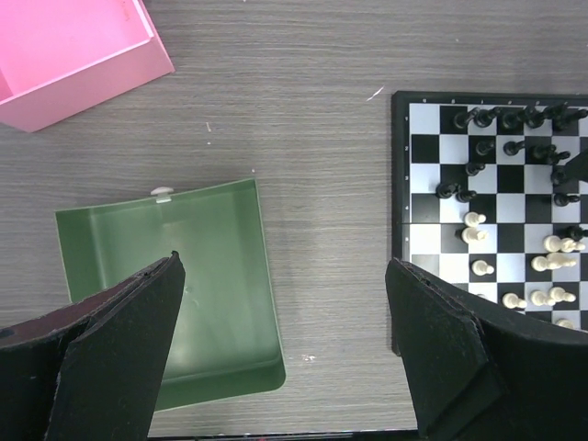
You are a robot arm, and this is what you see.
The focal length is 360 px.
(1) If I push the board at (x=432, y=151) from its left side, will it move toward the centre or away from the centre of the photo?
Solution: away from the centre
(2) Would someone who claims the board at (x=432, y=151) lies right of the image centre be mistaken?
Solution: no
